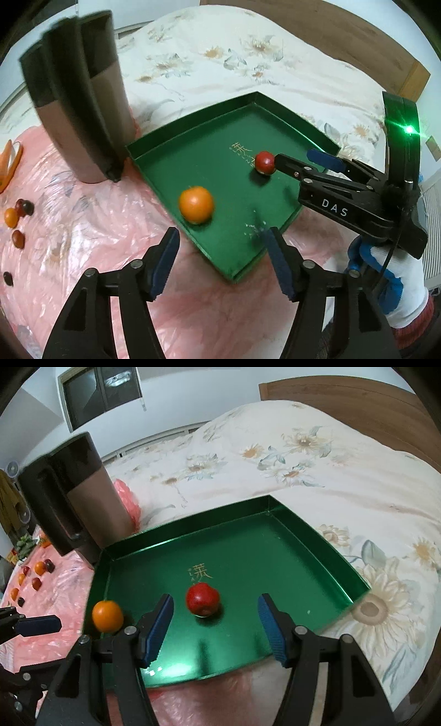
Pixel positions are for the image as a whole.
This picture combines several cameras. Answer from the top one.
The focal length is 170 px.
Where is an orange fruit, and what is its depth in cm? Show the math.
Location: (196, 204)
Endpoints: (188, 188), (205, 222)
Span in the image = √((205 - 188)² + (222 - 188)²) = 38 px
Real span ≈ 3.9 cm
Depth = focal length · real span / span in the image = 170 · 3.9 / 38 = 17.4 cm
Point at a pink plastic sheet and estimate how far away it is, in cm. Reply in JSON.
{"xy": [83, 248], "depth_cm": 14.9}
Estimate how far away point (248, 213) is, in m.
0.205
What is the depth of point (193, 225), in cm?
19.0
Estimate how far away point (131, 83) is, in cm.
34.3
